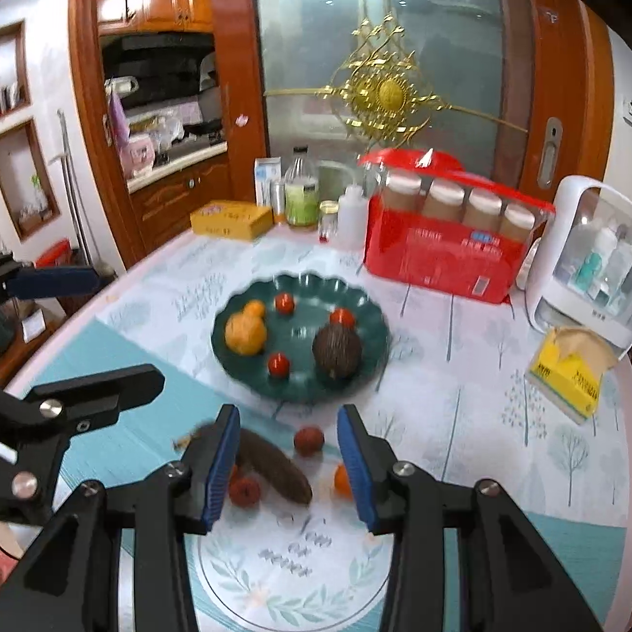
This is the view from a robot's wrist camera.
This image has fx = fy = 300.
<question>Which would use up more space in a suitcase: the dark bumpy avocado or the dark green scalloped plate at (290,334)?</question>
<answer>The dark green scalloped plate</answer>
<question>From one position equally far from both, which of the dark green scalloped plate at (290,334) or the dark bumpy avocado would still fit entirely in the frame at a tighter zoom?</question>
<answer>The dark bumpy avocado</answer>
